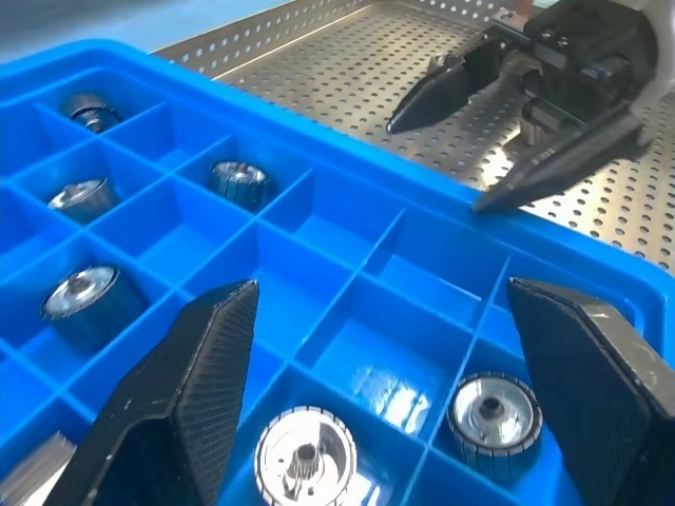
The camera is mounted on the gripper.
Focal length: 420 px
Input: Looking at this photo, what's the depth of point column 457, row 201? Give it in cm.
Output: Looks like 19.3 cm.
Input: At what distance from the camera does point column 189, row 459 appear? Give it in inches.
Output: I'd say 2.5 in.
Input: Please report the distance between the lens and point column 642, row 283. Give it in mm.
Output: I'd estimate 166 mm.
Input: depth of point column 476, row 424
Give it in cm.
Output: Somewhere near 15.5 cm.
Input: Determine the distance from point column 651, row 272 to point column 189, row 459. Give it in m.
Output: They're about 0.186 m apart.
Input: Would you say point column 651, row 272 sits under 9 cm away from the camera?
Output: No
